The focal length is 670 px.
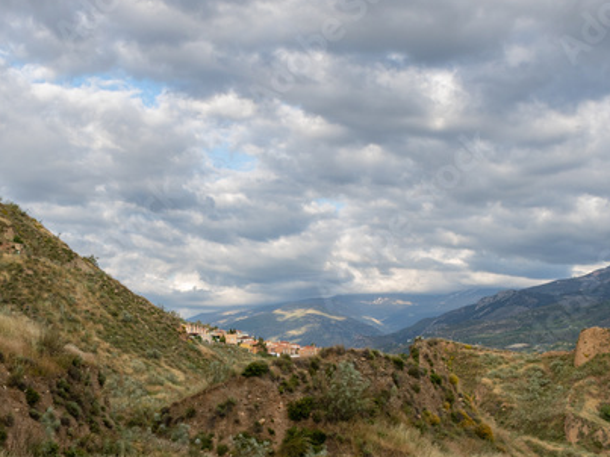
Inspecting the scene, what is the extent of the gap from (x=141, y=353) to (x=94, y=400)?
914 inches

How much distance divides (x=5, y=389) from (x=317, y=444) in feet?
29.0

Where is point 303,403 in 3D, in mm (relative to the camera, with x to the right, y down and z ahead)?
(-137, 5301, 19992)

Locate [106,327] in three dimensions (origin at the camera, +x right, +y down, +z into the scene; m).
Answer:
(-12.37, 6.20, 40.05)

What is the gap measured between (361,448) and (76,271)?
30.9 m

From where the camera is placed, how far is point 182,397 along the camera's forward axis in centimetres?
2125

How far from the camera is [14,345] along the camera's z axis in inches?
630

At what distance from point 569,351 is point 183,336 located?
95.9 ft

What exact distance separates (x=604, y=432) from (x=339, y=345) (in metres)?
18.7

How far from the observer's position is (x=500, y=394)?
44666 millimetres

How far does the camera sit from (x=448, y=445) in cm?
2200

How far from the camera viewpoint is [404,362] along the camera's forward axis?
78.9ft

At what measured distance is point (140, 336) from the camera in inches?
1661

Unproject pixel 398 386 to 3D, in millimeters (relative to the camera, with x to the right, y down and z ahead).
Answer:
(3017, 5367, 22690)

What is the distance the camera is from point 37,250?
43117mm

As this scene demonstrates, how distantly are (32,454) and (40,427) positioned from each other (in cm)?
116

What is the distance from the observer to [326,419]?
19.9m

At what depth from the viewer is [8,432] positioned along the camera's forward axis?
43.9ft
